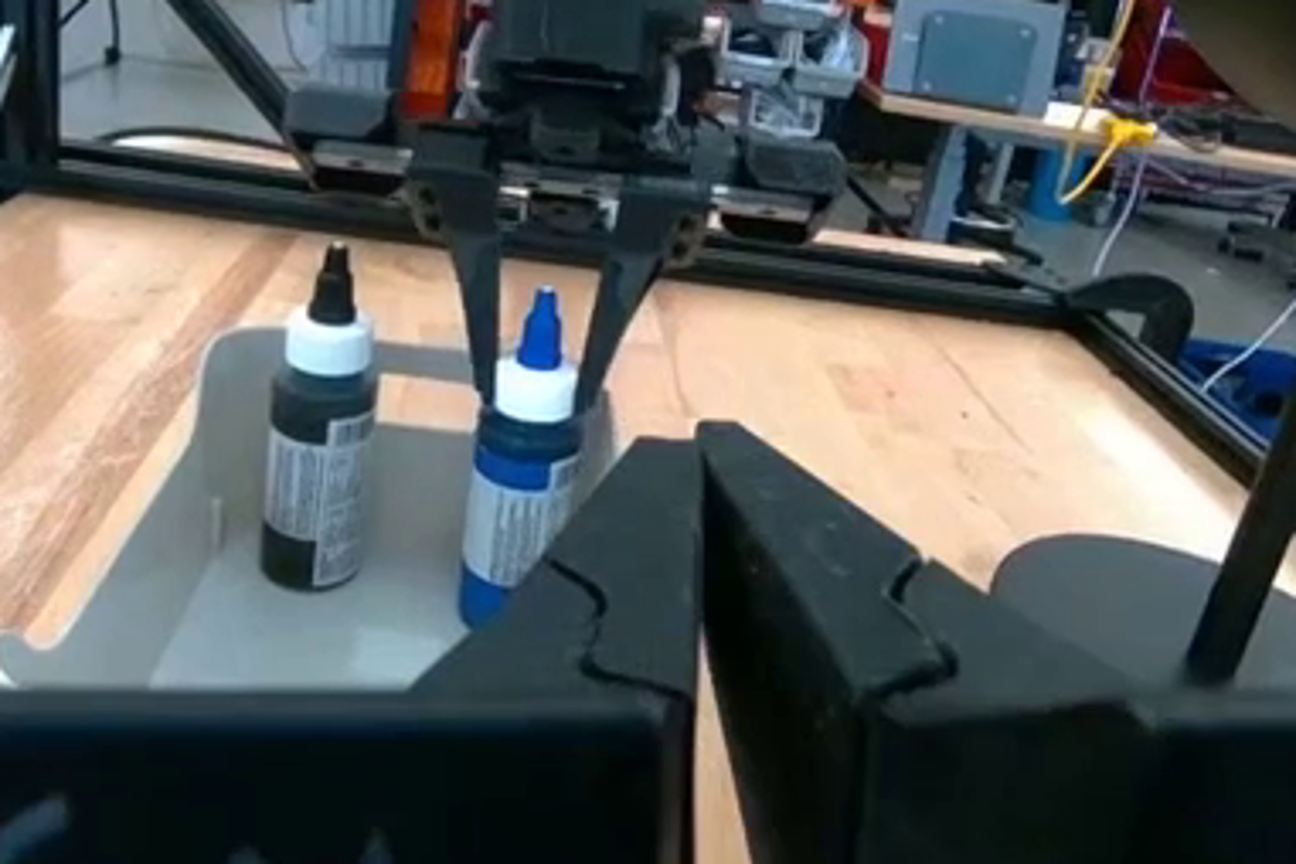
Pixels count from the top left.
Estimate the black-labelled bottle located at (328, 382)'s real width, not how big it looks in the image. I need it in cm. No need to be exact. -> 3
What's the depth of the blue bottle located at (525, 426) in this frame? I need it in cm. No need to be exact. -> 34
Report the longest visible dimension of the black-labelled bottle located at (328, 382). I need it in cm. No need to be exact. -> 12
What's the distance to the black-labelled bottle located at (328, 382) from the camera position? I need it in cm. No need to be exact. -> 35
